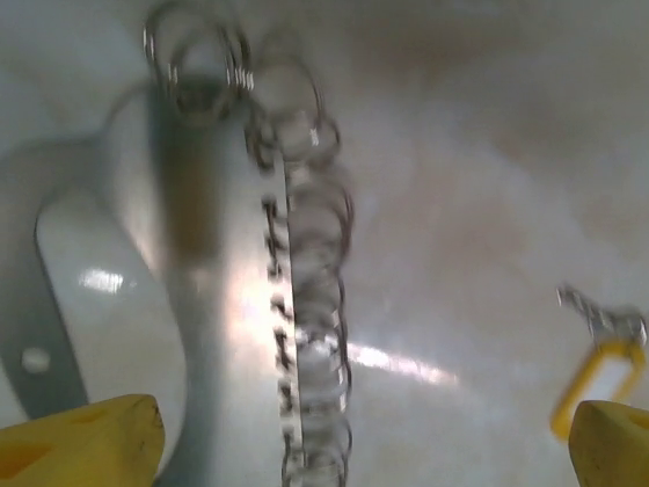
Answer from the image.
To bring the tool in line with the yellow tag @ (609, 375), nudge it right.
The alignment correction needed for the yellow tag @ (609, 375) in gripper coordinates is 0.090 metres right and 0.042 metres down.
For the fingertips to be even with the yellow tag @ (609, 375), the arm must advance 0.063 metres.
